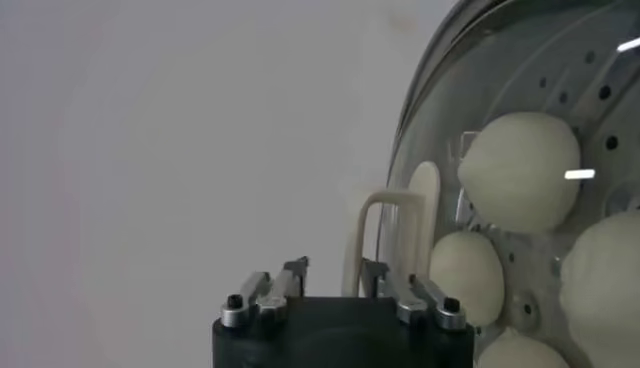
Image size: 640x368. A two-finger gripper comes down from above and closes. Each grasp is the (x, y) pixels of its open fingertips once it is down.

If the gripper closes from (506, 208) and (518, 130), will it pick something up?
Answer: No

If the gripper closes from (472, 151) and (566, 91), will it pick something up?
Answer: No

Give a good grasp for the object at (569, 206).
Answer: [[518, 102], [534, 244]]

